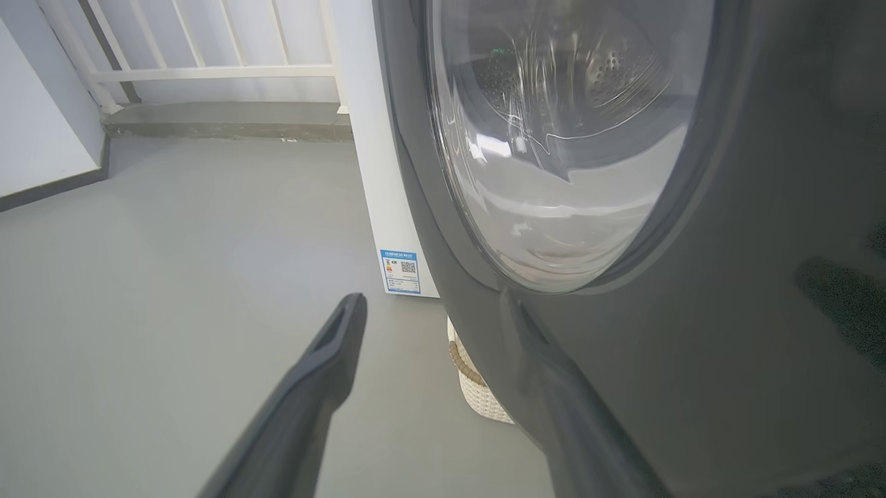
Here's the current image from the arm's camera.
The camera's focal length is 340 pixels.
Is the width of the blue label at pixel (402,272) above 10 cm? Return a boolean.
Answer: False
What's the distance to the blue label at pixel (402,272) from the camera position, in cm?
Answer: 62 cm.
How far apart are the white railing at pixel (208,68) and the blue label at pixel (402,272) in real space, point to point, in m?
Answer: 1.24 m.
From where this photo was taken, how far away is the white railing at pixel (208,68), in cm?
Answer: 125 cm.
